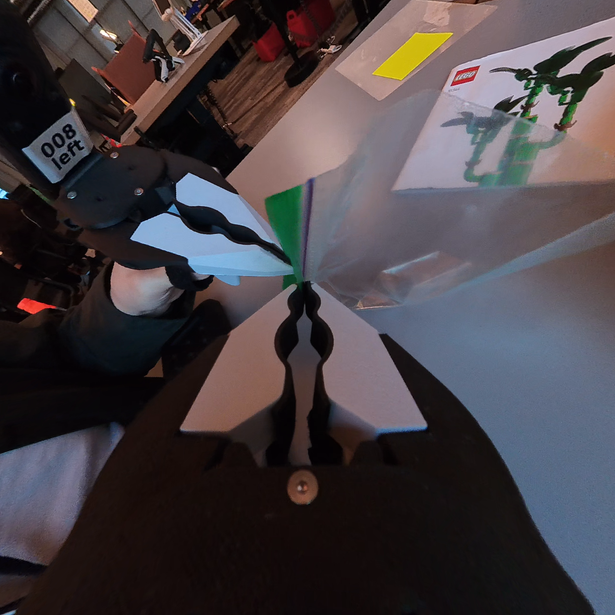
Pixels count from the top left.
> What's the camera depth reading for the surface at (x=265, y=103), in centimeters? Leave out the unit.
288.0
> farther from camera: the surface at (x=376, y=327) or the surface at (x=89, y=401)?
surface at (x=89, y=401)
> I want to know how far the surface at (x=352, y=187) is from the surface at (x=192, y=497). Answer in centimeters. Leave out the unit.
30.8
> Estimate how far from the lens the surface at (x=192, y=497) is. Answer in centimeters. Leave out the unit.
4.9
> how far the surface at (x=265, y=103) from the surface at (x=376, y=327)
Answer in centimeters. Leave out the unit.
356.0
